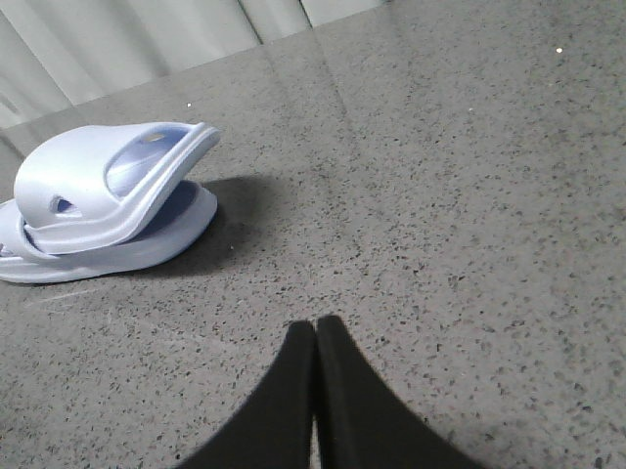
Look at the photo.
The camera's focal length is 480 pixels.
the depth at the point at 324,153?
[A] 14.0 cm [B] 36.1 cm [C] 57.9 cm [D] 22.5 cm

[B] 36.1 cm

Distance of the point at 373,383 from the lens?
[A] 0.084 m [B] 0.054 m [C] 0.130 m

[A] 0.084 m

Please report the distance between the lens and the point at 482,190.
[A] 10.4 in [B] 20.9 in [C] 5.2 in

[A] 10.4 in

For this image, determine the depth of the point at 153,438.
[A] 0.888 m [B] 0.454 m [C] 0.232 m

[C] 0.232 m

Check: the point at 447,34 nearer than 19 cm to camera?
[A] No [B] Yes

[A] No

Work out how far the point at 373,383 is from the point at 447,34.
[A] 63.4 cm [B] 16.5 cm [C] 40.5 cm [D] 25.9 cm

[C] 40.5 cm

